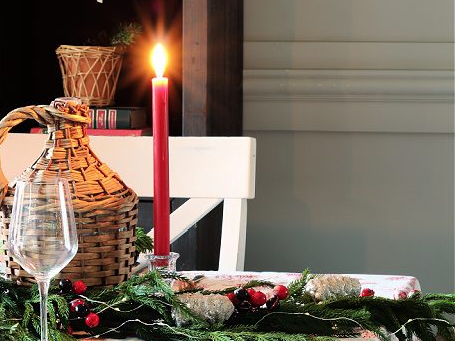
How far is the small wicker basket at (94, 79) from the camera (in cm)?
591.3
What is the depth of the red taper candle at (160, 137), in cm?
381.8
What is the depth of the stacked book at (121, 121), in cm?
582.2
